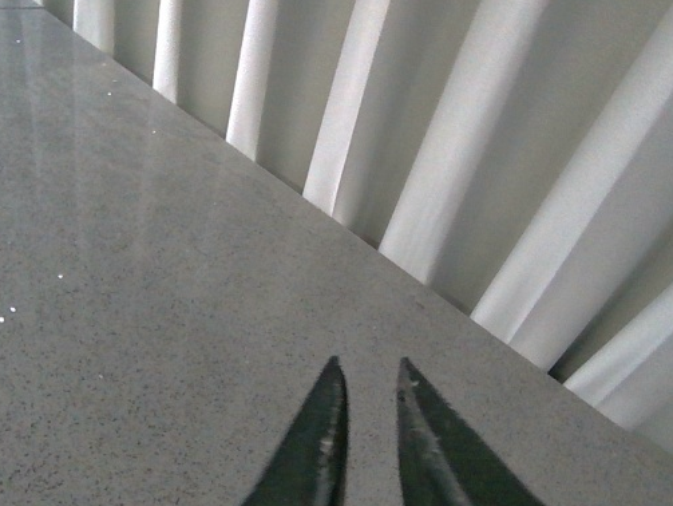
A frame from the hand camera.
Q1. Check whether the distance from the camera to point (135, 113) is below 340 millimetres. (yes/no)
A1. no

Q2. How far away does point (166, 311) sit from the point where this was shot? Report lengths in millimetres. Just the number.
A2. 501

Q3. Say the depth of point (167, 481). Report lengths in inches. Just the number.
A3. 14.7

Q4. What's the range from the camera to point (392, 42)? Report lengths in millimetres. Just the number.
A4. 582

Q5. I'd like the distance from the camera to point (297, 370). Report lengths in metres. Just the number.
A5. 0.497

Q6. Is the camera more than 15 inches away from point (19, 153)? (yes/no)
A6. yes

